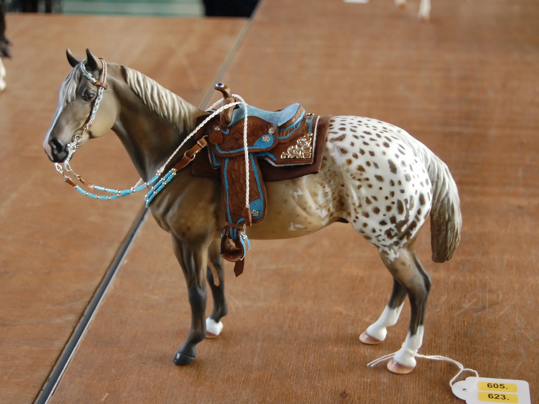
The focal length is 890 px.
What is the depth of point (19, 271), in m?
0.828
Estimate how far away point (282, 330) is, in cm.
74.4
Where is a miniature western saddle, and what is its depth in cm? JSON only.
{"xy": [266, 162], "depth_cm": 63.2}
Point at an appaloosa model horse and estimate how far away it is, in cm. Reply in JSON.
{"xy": [305, 204], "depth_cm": 63.7}
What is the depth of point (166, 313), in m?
0.766
